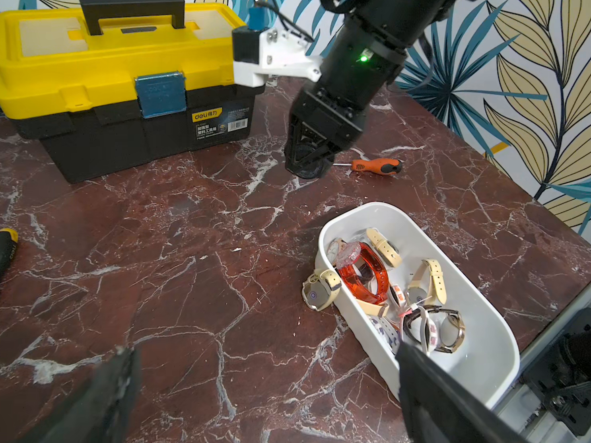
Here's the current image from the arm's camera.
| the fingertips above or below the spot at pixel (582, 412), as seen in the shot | above |
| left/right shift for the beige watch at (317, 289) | 0.067 metres to the right |
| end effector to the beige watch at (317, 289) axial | 0.205 metres |
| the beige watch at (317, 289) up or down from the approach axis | down |
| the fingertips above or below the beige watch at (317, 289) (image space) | below |
